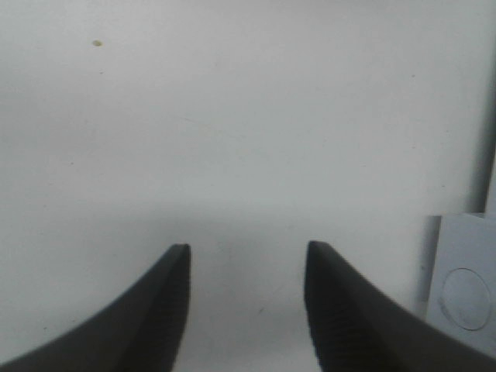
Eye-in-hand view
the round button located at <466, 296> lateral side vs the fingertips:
right
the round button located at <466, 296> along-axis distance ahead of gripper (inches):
3
